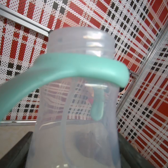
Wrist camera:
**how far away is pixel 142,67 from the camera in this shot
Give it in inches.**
32.7 in

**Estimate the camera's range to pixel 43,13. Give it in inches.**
13.9 in

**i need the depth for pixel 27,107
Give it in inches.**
19.9 in

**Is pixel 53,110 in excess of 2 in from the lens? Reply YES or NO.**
YES

